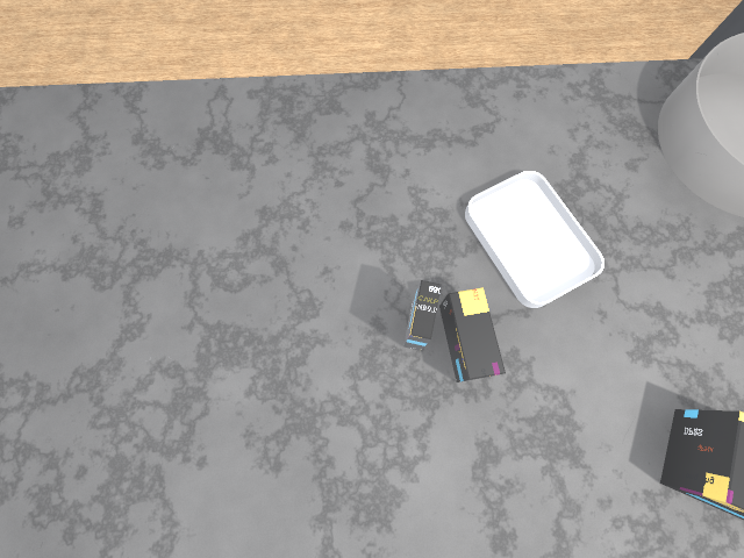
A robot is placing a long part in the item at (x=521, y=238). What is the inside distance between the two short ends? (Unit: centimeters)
9.1 centimeters
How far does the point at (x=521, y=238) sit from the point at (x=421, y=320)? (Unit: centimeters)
12.3 centimeters
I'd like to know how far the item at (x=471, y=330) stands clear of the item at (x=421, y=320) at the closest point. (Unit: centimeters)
0.7 centimeters
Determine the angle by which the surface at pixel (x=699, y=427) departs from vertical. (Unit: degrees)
0°
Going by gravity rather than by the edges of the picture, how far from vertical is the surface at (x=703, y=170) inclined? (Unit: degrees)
1°
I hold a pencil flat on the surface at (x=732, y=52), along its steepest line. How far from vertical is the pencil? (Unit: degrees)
1°
